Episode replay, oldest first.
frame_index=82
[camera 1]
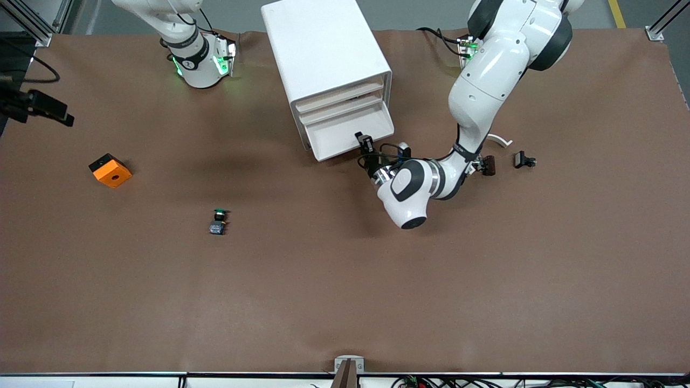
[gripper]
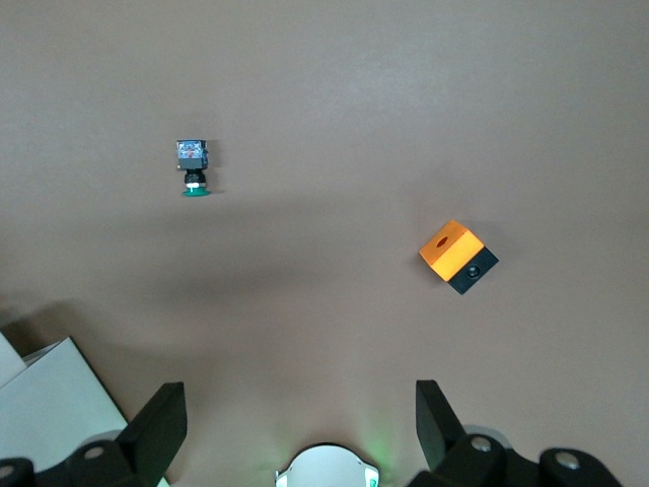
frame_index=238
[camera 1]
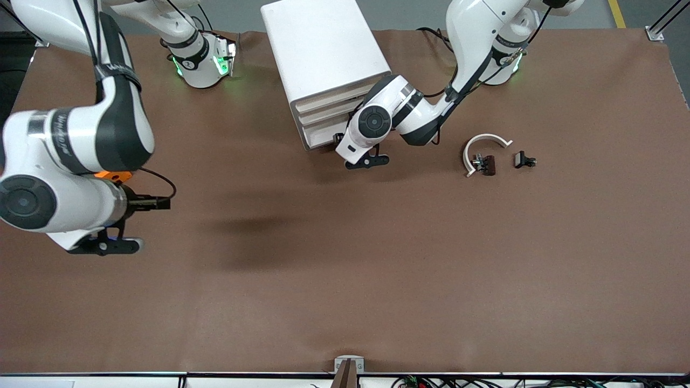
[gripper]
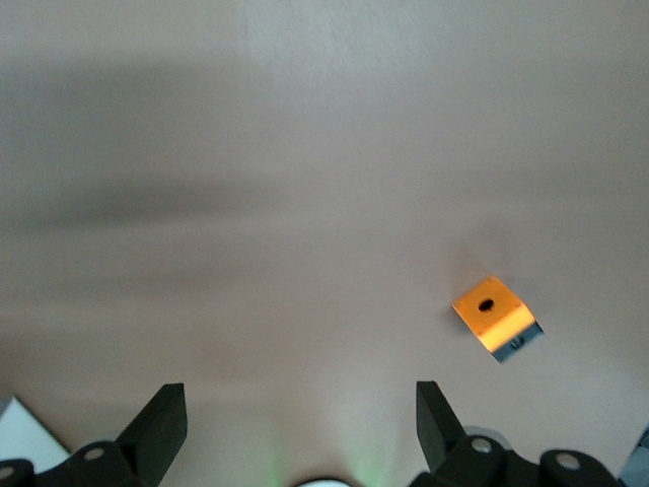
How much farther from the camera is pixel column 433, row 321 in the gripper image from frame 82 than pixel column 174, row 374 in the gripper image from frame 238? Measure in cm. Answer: 11.9 centimetres
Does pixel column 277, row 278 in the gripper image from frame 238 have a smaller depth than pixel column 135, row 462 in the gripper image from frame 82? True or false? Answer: false
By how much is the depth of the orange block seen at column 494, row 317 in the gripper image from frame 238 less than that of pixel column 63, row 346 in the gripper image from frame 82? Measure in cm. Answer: 12.0 centimetres
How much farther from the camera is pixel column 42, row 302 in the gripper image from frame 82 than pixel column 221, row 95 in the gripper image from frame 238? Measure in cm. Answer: 24.4 centimetres
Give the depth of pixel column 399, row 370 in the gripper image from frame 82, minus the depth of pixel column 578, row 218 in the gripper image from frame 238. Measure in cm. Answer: 13.8 centimetres
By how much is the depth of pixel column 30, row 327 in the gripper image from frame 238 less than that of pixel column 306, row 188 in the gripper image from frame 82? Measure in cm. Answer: 12.7 centimetres
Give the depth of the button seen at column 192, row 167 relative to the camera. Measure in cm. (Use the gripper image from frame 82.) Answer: 54.9 centimetres
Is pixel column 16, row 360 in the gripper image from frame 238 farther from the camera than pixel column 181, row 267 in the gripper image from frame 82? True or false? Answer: false
